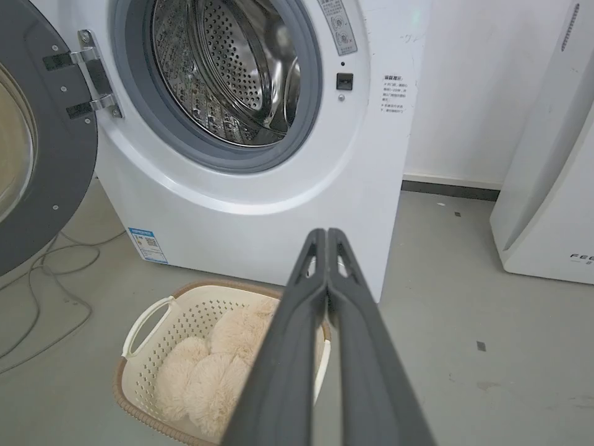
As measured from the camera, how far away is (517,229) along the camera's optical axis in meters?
0.658

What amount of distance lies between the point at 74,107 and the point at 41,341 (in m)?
0.516

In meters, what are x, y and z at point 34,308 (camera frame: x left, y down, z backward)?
(0.623, 0.204, -0.747)

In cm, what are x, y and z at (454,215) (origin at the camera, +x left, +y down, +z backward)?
(-48.8, -2.3, -89.8)

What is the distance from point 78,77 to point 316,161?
0.390 m

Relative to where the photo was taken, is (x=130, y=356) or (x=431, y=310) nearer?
(x=130, y=356)

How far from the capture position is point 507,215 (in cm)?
70.9

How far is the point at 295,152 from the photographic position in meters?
0.498

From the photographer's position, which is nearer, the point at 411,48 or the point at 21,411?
the point at 411,48

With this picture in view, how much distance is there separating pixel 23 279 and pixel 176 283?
0.427m

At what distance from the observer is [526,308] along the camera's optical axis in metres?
0.631

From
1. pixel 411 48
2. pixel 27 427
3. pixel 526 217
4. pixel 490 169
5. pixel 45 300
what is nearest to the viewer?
pixel 411 48

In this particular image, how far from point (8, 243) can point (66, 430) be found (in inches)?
13.05

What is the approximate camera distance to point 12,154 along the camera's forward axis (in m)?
0.441

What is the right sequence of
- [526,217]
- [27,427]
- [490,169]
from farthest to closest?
1. [490,169]
2. [526,217]
3. [27,427]

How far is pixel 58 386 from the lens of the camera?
1.943 ft

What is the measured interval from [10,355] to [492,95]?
4.185ft

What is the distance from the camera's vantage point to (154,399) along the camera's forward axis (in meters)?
0.486

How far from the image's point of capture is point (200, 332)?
58.9 centimetres

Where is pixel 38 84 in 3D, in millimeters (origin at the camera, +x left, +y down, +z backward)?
(365, -196, -437)

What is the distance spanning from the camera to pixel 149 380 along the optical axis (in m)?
0.500

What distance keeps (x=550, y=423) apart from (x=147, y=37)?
0.937 m

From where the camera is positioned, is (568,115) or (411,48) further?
(568,115)
